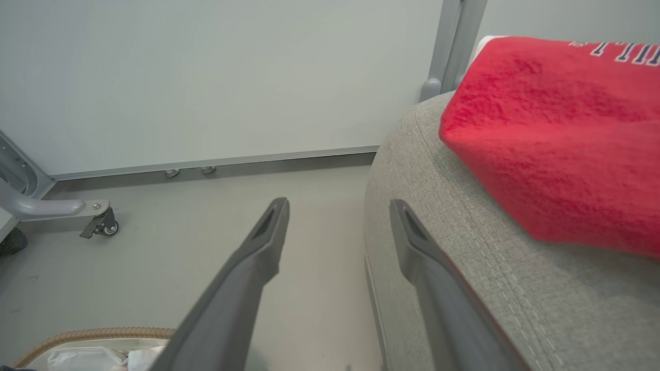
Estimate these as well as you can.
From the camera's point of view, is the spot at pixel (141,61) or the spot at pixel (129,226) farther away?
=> spot at pixel (129,226)
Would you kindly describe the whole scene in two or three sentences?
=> Two dark grey gripper fingers extend from the bottom of the view, with a grey upholstered piece of furniture on the right holding a red cloth with partly visible lettering. Behind them, a pale panel stands above a smooth grey floor, and a metal leg with a caster is on the left. Part of a basket-like container with a braided tan rim and pale contents shows at the lower left.
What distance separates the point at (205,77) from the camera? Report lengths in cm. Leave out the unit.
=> 48.0
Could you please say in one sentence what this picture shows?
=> A gripper's two grey fingers reach over a grey floor beside a rounded, grey fabric-covered seat with a red cloth on it, with a pale panel behind.
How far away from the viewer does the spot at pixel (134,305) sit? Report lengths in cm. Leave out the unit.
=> 46.0
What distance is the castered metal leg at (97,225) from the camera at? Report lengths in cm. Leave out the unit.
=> 53.0
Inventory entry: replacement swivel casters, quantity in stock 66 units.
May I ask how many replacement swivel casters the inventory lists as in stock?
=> The inventory lists 66 units in stock.
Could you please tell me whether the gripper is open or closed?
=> It is open.
